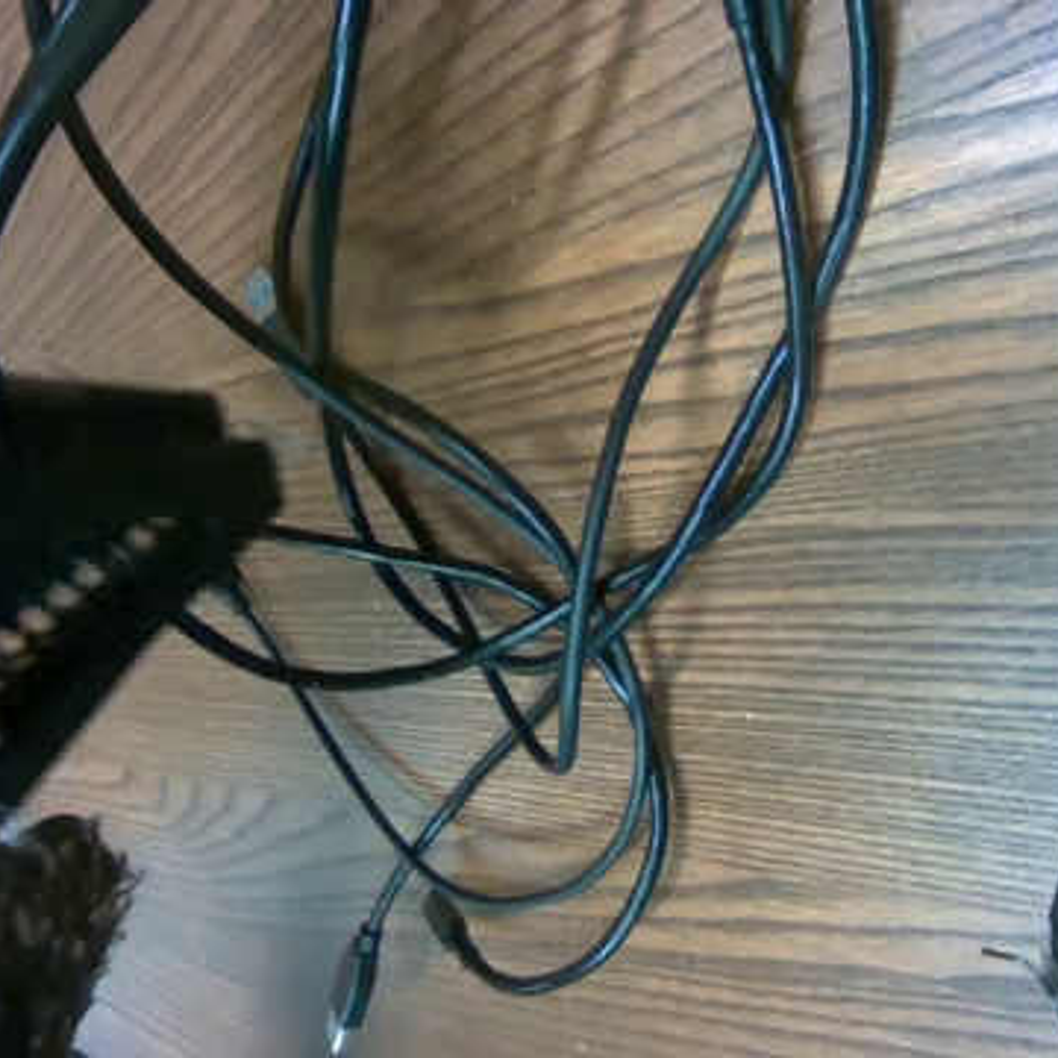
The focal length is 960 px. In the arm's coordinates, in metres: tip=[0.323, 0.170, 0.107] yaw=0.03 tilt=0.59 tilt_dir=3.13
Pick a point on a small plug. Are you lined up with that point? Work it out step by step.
Small plug: pixel (354, 983)
Going straight down, the gripper lands at: (937, 510)
Gap right in the picture ~ -0.186 m
Gap up in the picture ~ -0.241 m
Picture right, in the arm's axes = (cos(yaw), sin(yaw)) = (cos(0.03), sin(0.03)) = (1.000, 0.030)
Picture up, in the arm's axes = (-sin(yaw), cos(yaw)) = (-0.030, 1.000)
Move = gap right * picture right + gap up * picture up = -0.186 * (1.000, 0.030) + (-0.241) * (-0.030, 1.000) = (-0.179, -0.247) m
Goal = tip + move = (0.323, 0.170) + (-0.179, -0.247) = (0.144, -0.077) m
Length of the move = sqrt((-0.179)**2 + (-0.247)**2) = 0.305 m
Lined up (within 0.02 m)? 0.305 >= 0.02, so no
